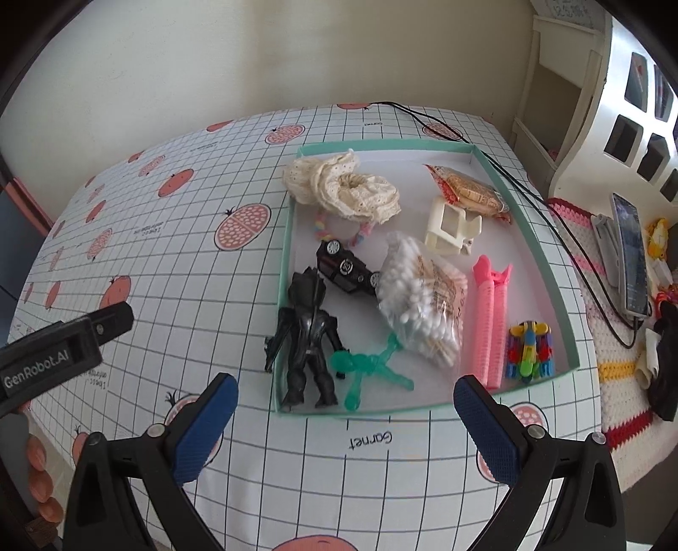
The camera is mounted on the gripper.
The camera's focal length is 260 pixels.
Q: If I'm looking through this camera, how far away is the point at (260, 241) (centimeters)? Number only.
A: 25.1
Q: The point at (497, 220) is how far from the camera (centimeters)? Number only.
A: 23.8
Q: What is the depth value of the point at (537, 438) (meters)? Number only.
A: 0.056
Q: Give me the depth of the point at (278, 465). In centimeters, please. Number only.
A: 15.6
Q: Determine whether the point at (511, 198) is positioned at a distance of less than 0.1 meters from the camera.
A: nope
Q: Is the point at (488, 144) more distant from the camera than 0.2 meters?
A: yep
